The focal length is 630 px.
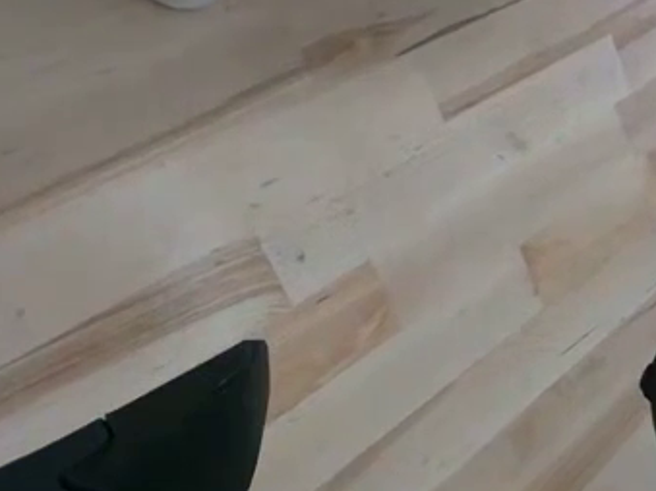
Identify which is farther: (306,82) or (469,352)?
(469,352)

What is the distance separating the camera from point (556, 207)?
1.261ft

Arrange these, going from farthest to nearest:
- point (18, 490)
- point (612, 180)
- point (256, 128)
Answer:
point (612, 180)
point (256, 128)
point (18, 490)

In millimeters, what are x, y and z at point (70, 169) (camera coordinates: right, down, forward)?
(-107, -32, 277)

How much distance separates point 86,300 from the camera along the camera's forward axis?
27.9 centimetres

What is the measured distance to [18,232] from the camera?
0.886 feet

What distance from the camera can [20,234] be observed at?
0.270m

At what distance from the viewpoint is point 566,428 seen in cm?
38.6

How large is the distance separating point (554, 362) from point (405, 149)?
0.166m

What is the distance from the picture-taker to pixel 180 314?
294 millimetres

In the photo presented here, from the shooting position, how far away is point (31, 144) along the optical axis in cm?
27.2

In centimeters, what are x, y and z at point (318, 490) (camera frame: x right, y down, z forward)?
(-0.4, 12.4, 31.9)

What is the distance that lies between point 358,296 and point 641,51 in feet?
0.905

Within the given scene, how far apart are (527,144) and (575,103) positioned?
5.2cm

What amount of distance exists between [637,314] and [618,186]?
9.0 centimetres

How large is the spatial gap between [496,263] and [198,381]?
0.300 m

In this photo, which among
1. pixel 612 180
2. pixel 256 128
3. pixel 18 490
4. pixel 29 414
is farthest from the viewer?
pixel 612 180

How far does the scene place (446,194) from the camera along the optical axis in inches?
13.84

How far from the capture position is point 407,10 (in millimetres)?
343

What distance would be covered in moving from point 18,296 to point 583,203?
321 millimetres

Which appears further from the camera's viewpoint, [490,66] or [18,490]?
[490,66]

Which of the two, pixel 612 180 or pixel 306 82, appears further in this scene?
pixel 612 180

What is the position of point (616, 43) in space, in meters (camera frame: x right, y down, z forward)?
(0.197, -0.138, 0.408)
